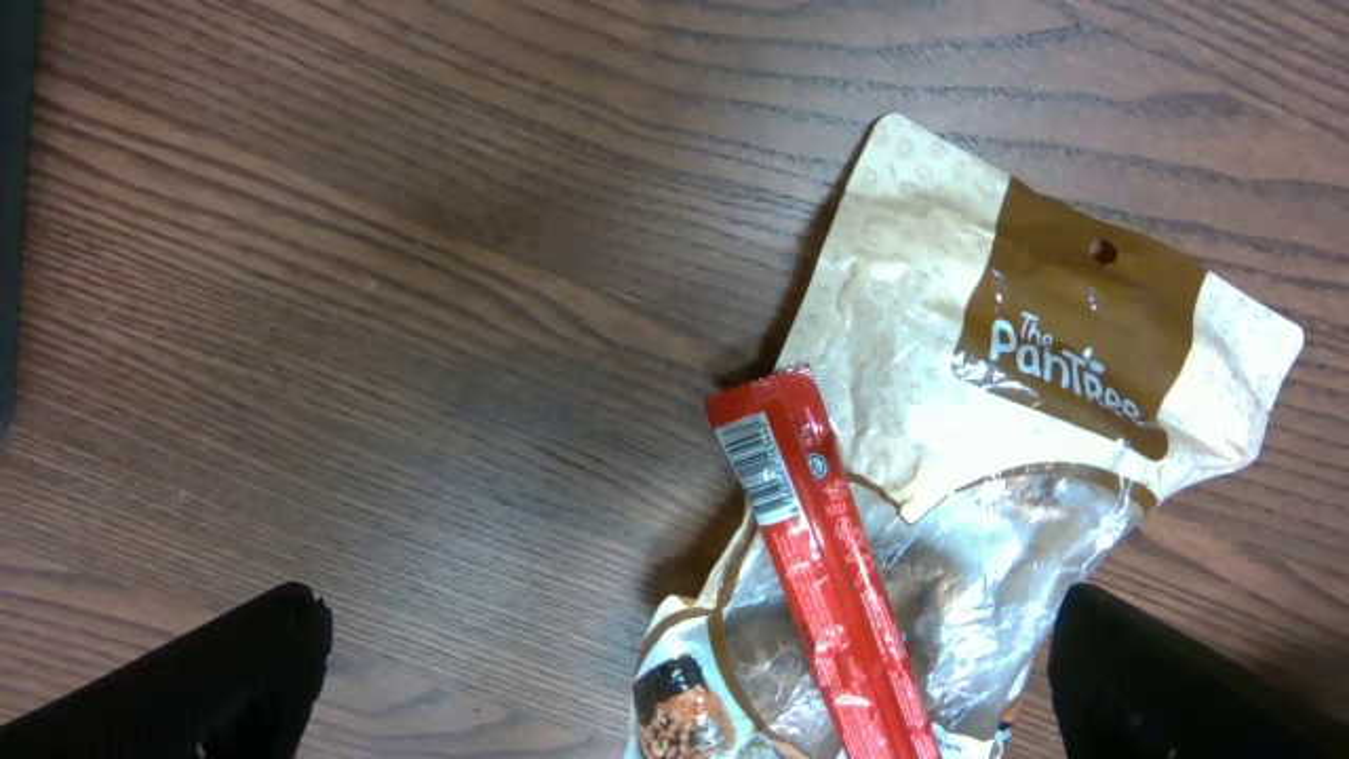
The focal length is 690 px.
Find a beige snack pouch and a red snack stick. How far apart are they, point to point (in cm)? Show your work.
Beige snack pouch: pixel (1050, 367), depth ≈ 19.3 cm
Red snack stick: pixel (770, 420), depth ≈ 20.1 cm
Gap in the image plane ≈ 8.0 cm
Depth gap = 20.1 − 19.3 = 0.8 cm
Distance = √(gap in the image plane² + depth gap²) = √(8.0² + 0.8²) = 8.0 cm
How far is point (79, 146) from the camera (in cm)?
20.0
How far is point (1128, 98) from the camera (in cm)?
19.4
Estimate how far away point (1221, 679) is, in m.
0.07
